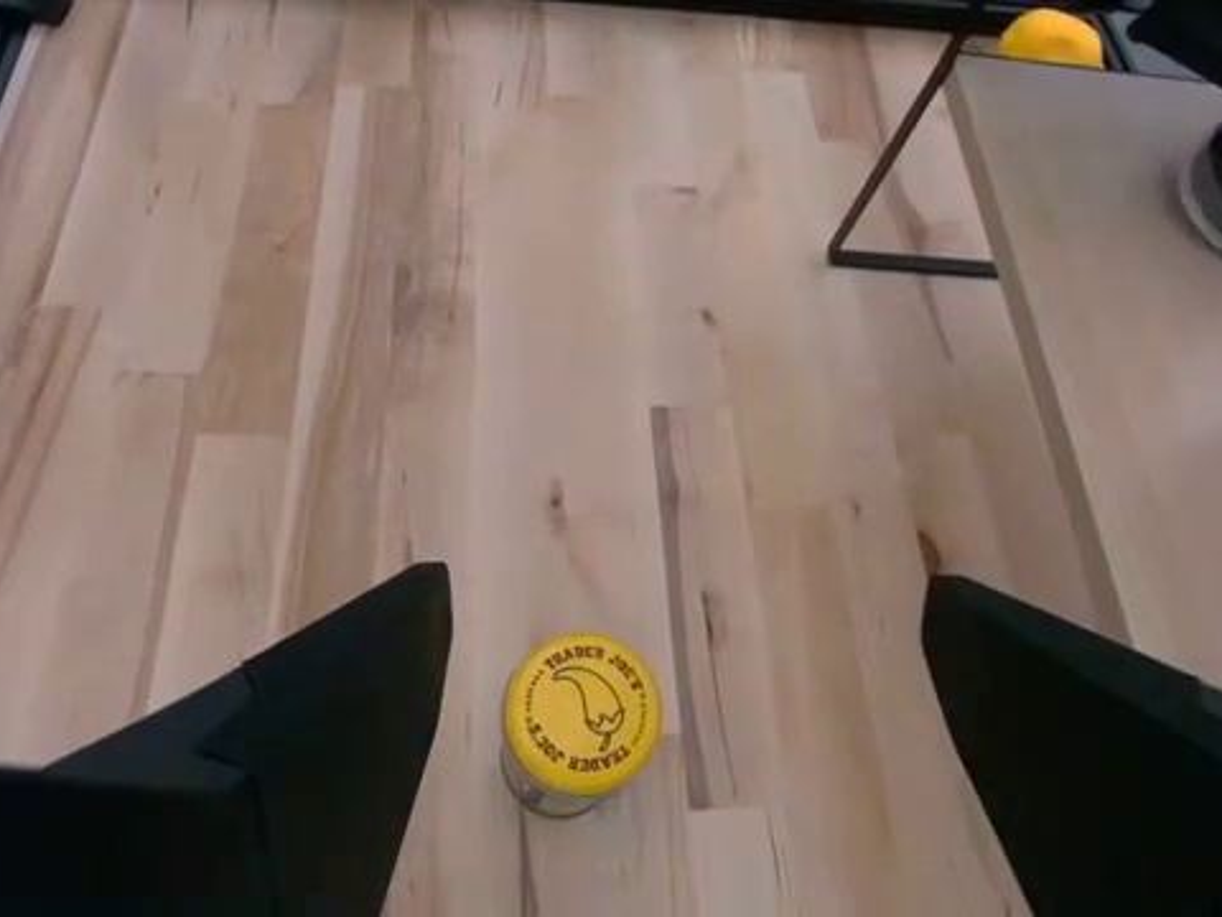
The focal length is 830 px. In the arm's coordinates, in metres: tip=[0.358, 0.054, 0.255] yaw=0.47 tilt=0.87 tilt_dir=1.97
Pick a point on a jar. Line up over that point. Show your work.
Jar: at (579, 714)
Spot straight below the gripper: (603, 781)
Offset right in the picture ≈ -0.008 m
Offset up in the picture ≈ 0.019 m
Picture right, in the arm's axes = (cos(yaw), sin(yaw)) = (cos(0.47), sin(0.47)) = (0.892, 0.453)
Picture up, in the arm's axes = (-sin(yaw), cos(yaw)) = (-0.453, 0.892)
Move = offset right * picture right + offset up * picture up = -0.008 * (0.892, 0.453) + 0.019 * (-0.453, 0.892) = (-0.016, 0.013) m
New position = tip + move = (0.358, 0.054) + (-0.016, 0.013) = (0.342, 0.067) m
Distance to move = sqrt((-0.016)^2 + 0.013^2) = 0.021 m
Already lined up (within 0.02 m)? 0.021 >= 0.02, so no
